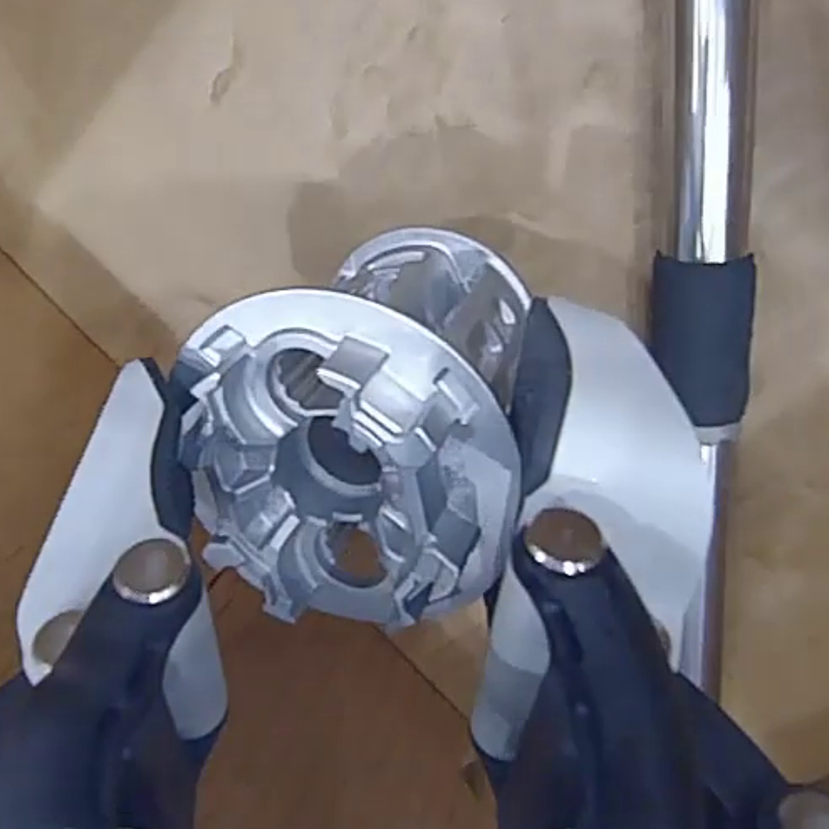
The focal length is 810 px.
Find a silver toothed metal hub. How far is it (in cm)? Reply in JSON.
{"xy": [356, 505], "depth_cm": 12.0}
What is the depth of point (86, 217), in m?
0.210
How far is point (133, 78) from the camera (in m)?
0.194
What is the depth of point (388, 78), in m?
0.176
